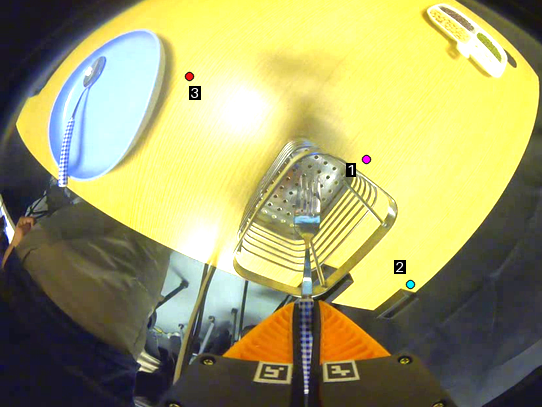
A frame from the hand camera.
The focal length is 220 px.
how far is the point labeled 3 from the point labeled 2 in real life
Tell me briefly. roughly 45.3 cm
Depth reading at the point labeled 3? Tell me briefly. About 16.5 cm.
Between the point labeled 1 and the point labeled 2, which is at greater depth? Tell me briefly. The point labeled 2 is the more distant one.
